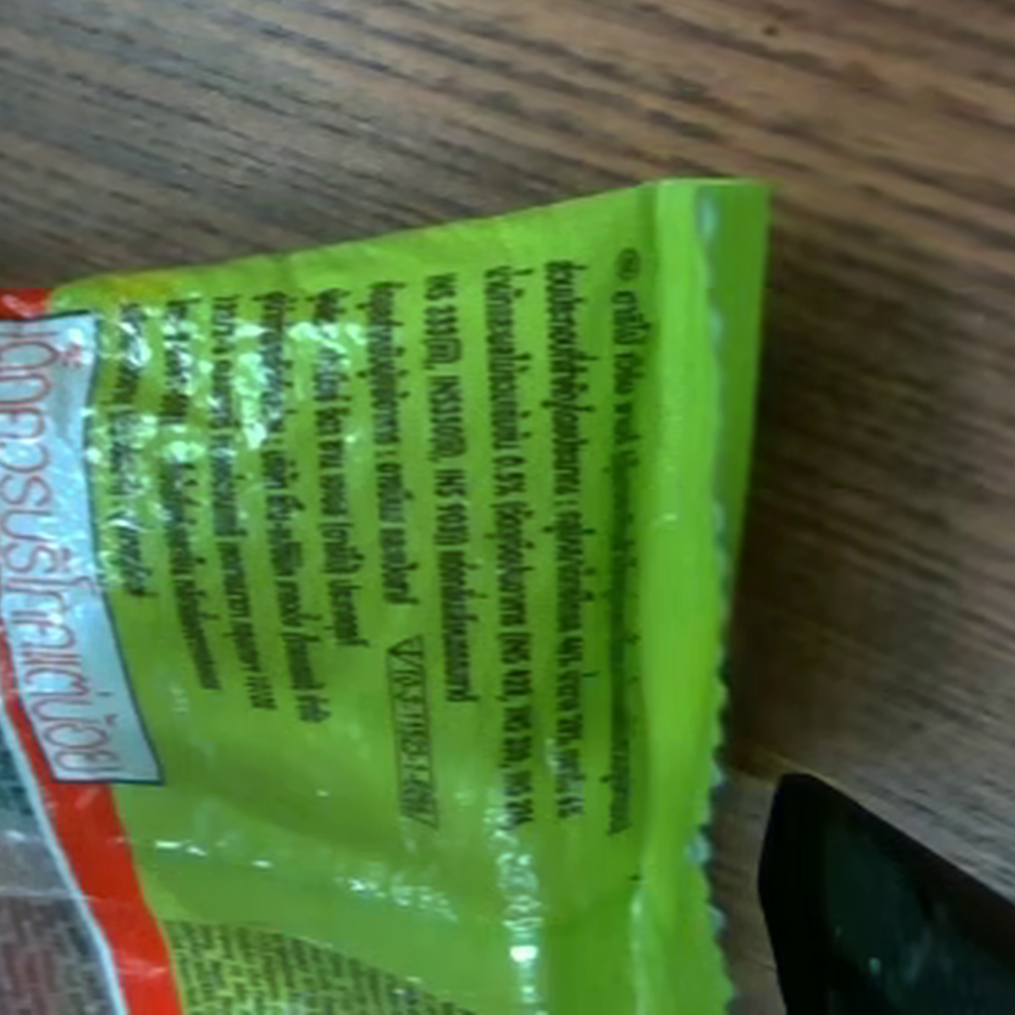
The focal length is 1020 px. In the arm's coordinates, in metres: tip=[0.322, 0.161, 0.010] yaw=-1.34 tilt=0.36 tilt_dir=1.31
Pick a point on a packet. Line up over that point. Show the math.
Packet: at (239, 543)
Where the gripper would land: (371, 818)
Gap right in the image ≈ -0.011 m
Gap up in the image ≈ 0.027 m
Image right, in the arm's axes = (cos(yaw), sin(yaw)) = (cos(-1.34), sin(-1.34)) = (0.229, -0.973)
Image up, in the arm's axes = (-sin(yaw), cos(yaw)) = (0.973, 0.229)
Move = gap right · image right + gap up · image up = -0.011 · (0.229, -0.973) + 0.027 · (0.973, 0.229) = (0.024, 0.017) m
Goal = tip + move = (0.322, 0.161) + (0.024, 0.017) = (0.346, 0.178) m
Distance to move = √(0.024² + 0.017²) = 0.029 m
Lined up to begin with (within 0.02 m)? 0.029 ≥ 0.02, so no
